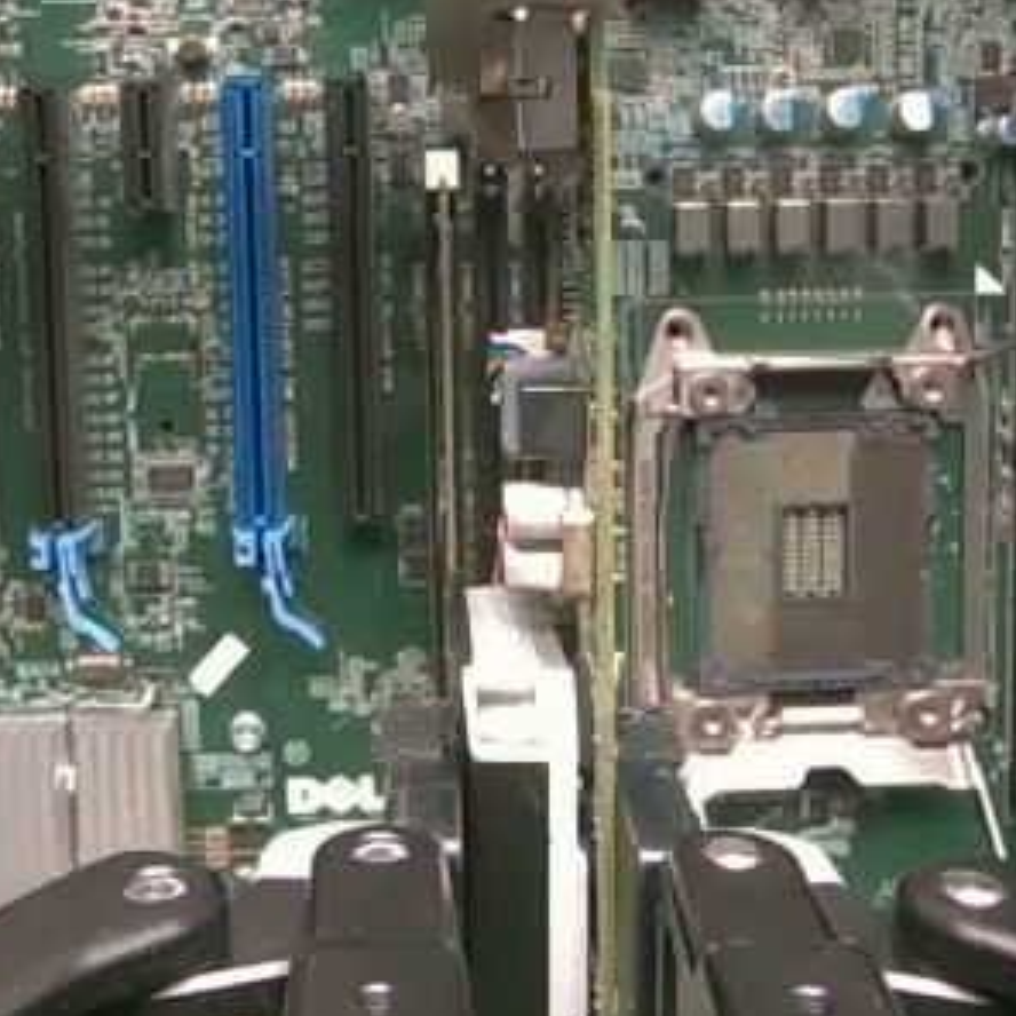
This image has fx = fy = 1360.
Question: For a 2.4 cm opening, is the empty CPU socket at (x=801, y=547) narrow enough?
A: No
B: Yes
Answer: A: No

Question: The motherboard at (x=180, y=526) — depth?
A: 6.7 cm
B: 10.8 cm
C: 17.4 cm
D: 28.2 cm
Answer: D: 28.2 cm

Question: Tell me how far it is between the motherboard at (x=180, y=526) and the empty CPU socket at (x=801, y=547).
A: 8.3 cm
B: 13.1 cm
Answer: B: 13.1 cm

